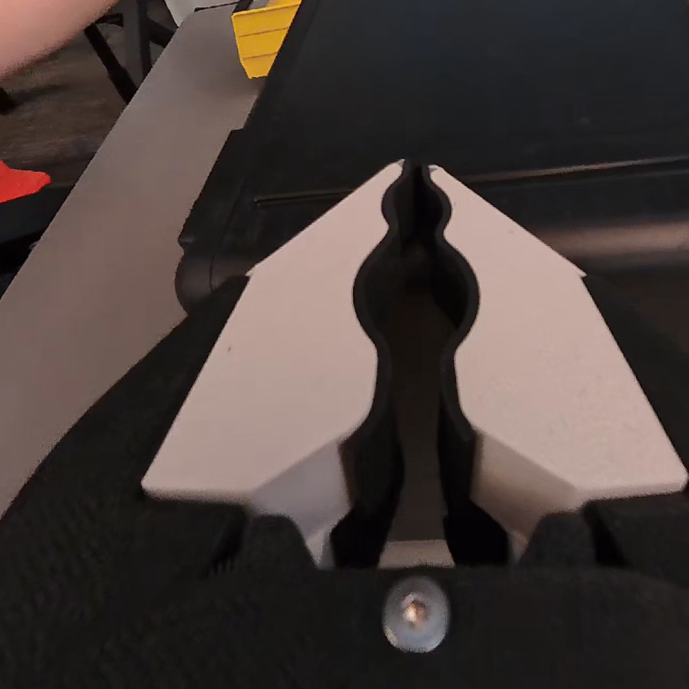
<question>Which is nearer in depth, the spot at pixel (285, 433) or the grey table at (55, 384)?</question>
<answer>the spot at pixel (285, 433)</answer>
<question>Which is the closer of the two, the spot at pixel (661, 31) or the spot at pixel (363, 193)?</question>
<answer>the spot at pixel (363, 193)</answer>
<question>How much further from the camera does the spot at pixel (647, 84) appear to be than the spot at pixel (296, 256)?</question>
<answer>4.3 cm</answer>
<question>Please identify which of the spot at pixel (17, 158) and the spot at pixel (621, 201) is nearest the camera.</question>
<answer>the spot at pixel (621, 201)</answer>
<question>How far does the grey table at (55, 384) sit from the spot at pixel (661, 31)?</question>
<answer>44.1 cm</answer>
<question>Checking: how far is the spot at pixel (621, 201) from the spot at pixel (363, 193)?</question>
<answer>6.5 cm</answer>
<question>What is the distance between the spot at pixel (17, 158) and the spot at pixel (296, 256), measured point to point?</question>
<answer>253.2 cm</answer>
